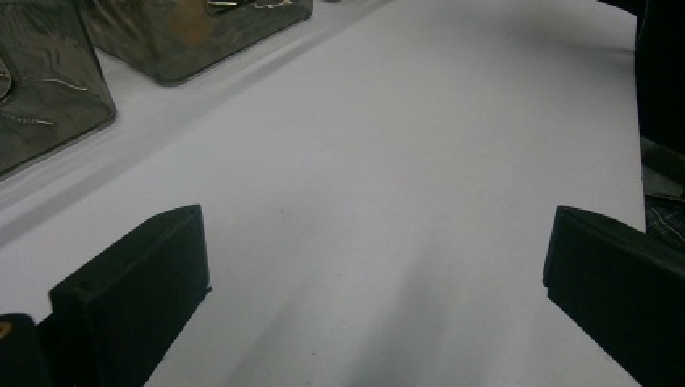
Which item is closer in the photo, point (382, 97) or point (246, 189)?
point (246, 189)

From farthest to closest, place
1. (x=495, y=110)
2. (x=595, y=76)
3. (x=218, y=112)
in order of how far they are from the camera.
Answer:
(x=595, y=76)
(x=495, y=110)
(x=218, y=112)

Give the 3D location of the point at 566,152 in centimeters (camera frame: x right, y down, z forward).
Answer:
(14.8, -2.7, 23.1)

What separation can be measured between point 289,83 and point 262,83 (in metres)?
0.02

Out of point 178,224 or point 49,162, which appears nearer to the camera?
point 178,224

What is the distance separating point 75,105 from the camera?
0.16m

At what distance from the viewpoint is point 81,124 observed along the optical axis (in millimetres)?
165

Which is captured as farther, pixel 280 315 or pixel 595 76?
pixel 595 76

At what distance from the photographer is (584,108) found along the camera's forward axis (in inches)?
10.72

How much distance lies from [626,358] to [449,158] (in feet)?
0.48

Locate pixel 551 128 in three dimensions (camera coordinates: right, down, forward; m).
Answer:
(0.148, -0.046, 0.247)

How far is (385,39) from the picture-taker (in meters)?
0.29

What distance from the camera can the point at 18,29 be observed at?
0.13 m

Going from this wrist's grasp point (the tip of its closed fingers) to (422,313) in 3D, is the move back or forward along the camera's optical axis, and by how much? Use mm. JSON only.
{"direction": "forward", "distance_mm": 28}

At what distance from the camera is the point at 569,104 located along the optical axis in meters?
0.27

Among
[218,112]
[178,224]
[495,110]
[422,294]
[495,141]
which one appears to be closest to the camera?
[178,224]

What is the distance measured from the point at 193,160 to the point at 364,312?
10.9 centimetres

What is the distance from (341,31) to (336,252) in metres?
0.21

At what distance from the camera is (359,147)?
199 mm

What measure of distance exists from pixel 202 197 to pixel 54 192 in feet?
0.20

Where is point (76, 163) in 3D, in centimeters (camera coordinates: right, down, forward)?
(-12.2, -1.4, 15.9)

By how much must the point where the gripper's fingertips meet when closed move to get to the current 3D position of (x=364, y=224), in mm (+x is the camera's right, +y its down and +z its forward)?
(1, 7, 52)

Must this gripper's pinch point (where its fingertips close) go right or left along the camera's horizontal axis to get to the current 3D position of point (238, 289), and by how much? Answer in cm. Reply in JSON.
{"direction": "left", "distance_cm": 5.0}

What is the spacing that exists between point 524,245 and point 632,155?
14.1cm

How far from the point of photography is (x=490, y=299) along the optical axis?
0.496ft

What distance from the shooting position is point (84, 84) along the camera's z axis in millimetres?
157

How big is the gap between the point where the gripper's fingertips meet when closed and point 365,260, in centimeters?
4.5
